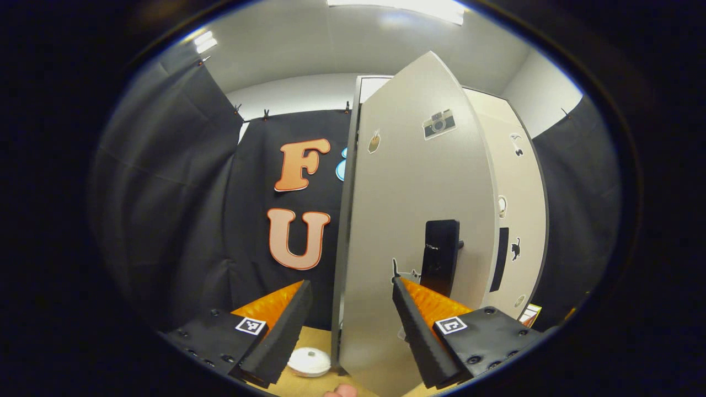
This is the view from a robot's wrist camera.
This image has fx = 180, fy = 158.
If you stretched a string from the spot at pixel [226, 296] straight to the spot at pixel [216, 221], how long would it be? Approximately 431 mm
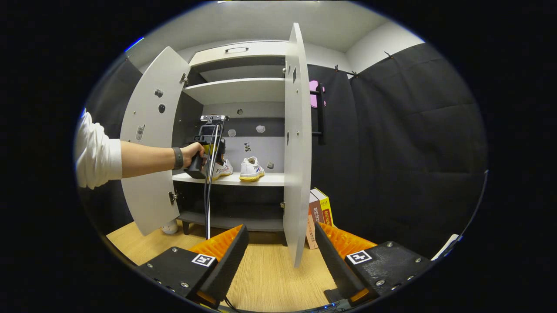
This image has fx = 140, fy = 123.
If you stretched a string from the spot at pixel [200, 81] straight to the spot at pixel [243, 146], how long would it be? Approximately 517 mm
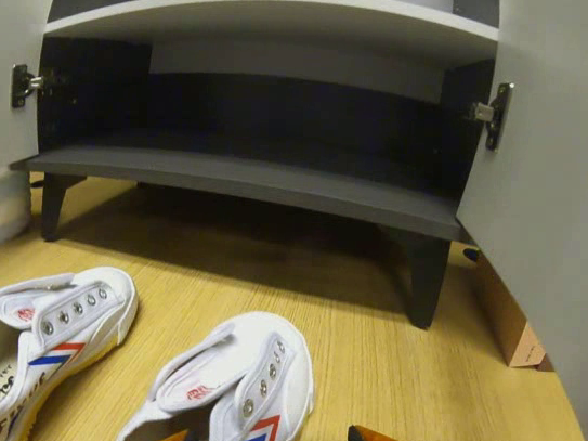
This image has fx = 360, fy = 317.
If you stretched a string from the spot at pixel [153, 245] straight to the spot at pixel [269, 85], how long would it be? Approximately 325 mm
